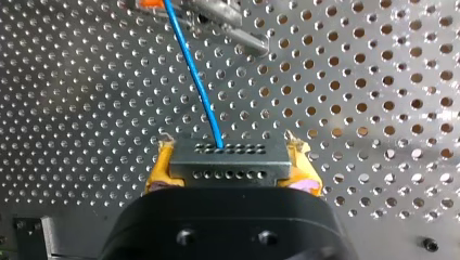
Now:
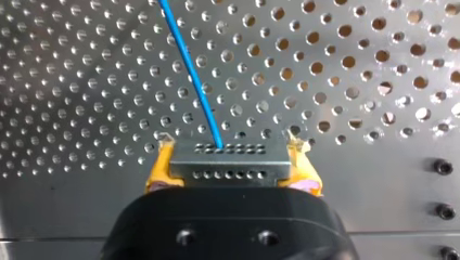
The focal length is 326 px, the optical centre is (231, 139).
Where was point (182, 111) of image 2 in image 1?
hidden
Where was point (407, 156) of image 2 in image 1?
[405, 231]
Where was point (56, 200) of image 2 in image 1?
[109, 229]
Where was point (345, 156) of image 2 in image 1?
[355, 224]
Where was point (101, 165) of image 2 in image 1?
hidden
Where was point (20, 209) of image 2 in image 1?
[74, 232]
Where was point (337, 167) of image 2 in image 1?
[348, 232]
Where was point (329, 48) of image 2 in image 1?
[349, 140]
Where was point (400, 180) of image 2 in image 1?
[398, 249]
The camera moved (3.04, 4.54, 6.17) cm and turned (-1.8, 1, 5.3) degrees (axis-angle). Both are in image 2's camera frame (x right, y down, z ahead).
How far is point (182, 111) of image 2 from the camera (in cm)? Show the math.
In image 1: hidden, so can't triangulate
Estimated depth ≈ 25.7 cm
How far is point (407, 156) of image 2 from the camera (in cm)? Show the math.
In image 1: (405, 231)
Lens distortion: small
Corrected for the turn = (405, 231) rotated by (1.8, -1, -5.3) degrees = (404, 203)
Parallax in y = 203 − 156 = 47 px
Pixels from centre = 203 − 139 = 64 px
Depth = (focal length × move down − pixels from centre × move ahead) / parallax = (326 × 4.54 − 64 × 6.17) / 47 = (1480.04 − 394.88) / 47 = 1085.16 / 47 = 23.1 cm
